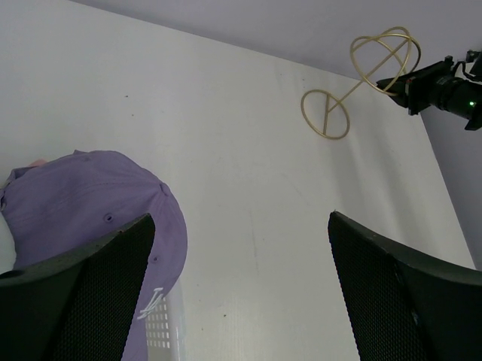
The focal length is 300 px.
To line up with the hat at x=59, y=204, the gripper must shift left.
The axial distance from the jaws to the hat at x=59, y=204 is 0.05 m.
